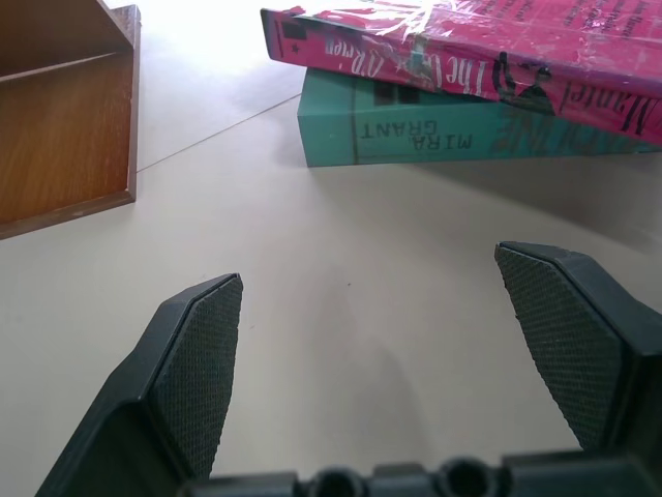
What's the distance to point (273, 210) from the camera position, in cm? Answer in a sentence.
Point (273, 210) has a depth from the camera of 20.0 centimeters.

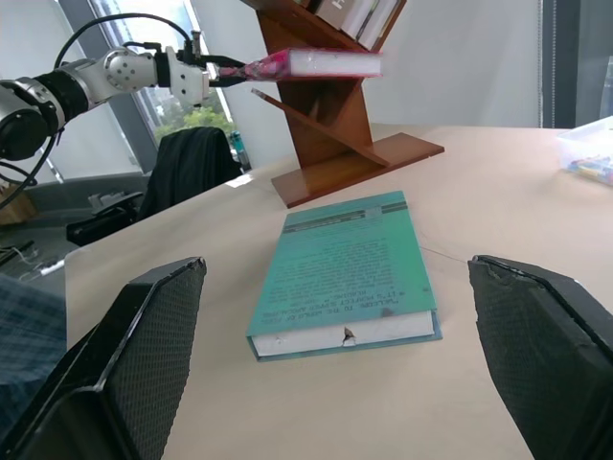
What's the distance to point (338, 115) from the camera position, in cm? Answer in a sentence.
Point (338, 115) has a depth from the camera of 58.6 centimeters.

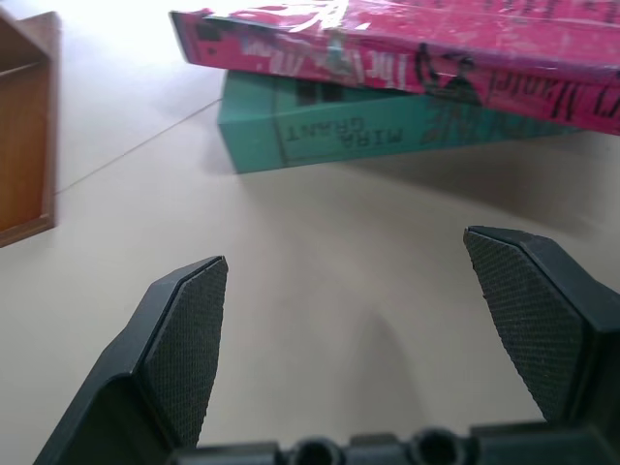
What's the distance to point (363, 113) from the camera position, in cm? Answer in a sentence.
Point (363, 113) has a depth from the camera of 17.7 centimeters.

